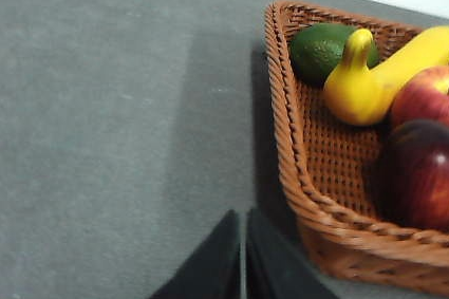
* **the brown wicker basket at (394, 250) alignment move from the gripper's centerline:** right 6.8cm / down 6.8cm
* **the dark maroon round plum/the red apple closer to jaws:** the dark maroon round plum
* **depth reading for the brown wicker basket:** 22.1cm
